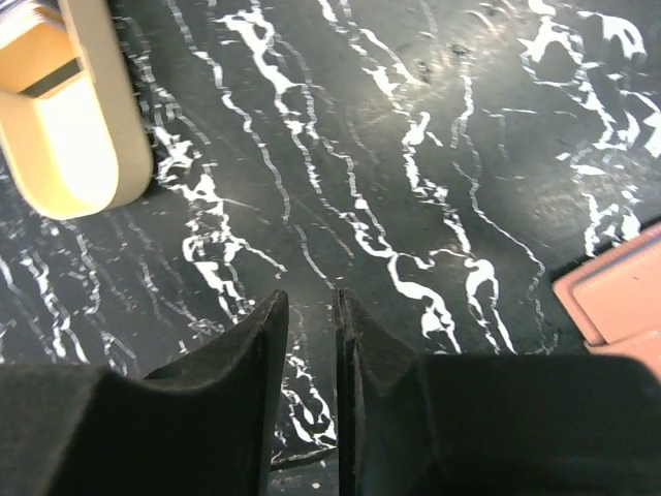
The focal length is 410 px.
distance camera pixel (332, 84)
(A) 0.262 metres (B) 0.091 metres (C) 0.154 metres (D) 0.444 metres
(A)
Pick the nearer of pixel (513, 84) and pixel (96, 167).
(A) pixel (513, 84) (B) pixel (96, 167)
(A)
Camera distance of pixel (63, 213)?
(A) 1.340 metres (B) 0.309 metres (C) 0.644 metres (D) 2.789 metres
(B)
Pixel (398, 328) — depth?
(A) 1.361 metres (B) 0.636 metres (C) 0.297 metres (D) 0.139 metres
(C)
